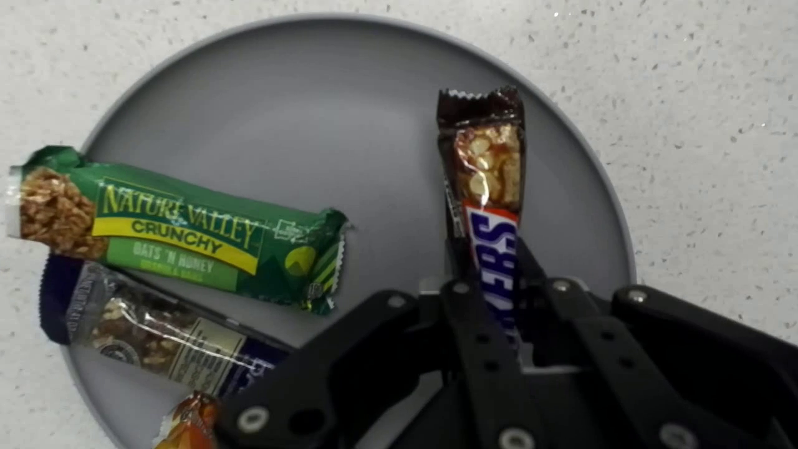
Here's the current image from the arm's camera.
To approach the dark blue nut bar at pixel column 169, row 340, should a gripper at the image's centre head left or right in the picture?
=> left
Turn the image upside down: which of the green Nature Valley bar at pixel column 186, row 231 or the dark blue nut bar at pixel column 169, row 340 would now appear lower?
=> the green Nature Valley bar
